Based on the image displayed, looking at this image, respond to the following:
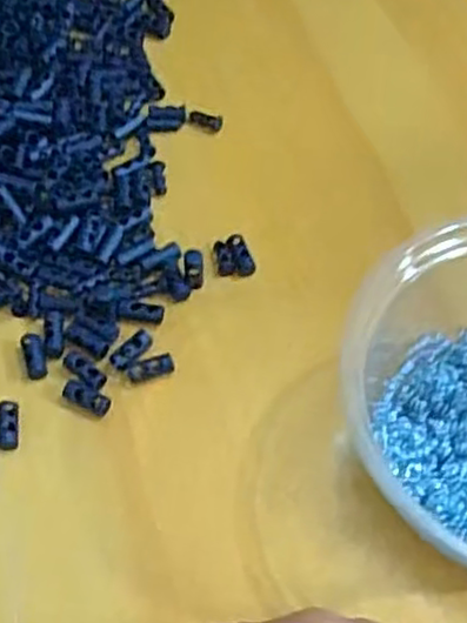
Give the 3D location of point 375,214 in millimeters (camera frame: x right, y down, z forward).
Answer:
(64, -43, 364)

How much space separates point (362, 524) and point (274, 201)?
0.16 meters

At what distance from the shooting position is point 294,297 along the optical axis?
0.34 metres

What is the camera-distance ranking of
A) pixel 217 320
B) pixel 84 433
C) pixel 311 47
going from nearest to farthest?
pixel 84 433 < pixel 217 320 < pixel 311 47

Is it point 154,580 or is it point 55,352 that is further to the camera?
point 55,352

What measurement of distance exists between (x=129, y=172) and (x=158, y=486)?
0.15 metres

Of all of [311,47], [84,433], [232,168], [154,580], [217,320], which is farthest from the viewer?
[311,47]

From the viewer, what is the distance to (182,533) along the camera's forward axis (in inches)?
10.82

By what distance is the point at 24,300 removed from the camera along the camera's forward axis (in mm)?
330

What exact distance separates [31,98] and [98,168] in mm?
51

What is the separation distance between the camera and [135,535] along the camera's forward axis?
10.80 inches

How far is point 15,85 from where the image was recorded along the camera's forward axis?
38.9cm

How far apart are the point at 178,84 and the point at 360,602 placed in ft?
0.87

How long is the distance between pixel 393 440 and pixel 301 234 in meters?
0.12

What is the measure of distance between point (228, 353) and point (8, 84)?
17.5cm

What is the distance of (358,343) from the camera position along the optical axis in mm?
251

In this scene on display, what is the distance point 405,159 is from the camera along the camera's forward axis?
383 mm

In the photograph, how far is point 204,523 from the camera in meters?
0.28

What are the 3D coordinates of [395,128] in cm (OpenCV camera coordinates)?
(7.8, -8.7, 39.4)

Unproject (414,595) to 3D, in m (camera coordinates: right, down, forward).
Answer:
(0.063, 0.098, 0.263)

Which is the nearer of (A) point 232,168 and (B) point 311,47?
(A) point 232,168

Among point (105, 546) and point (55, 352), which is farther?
point (55, 352)

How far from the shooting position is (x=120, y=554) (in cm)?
27.0
